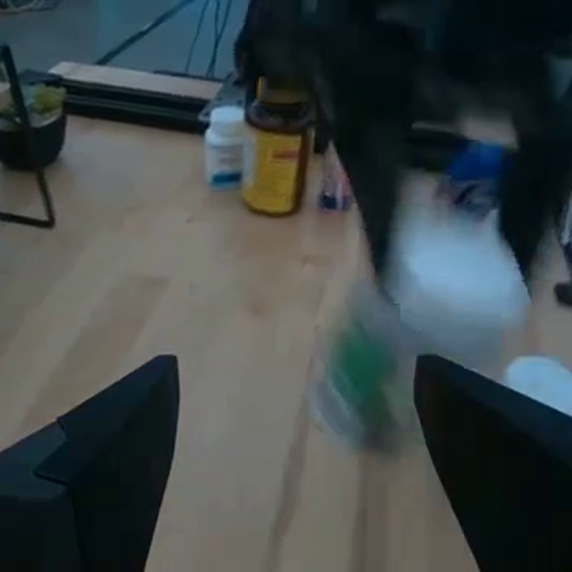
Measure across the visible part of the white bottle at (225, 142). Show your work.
Real span ~ 8.9 cm
Opposite edges: (225, 107), (225, 189)
Span in pixels = 189 - 107 = 82 px
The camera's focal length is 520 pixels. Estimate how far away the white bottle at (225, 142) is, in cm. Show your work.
Distance = focal length * real span / span in pixels = 520 * 8.9 / 82 = 56.4 cm
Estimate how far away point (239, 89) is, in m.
0.750
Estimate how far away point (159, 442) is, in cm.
9.1
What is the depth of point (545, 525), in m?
0.066
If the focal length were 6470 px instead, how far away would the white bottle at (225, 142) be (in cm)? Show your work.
Distance = focal length * real span / span in pixels = 6470 * 8.9 / 82 = 702.2 cm
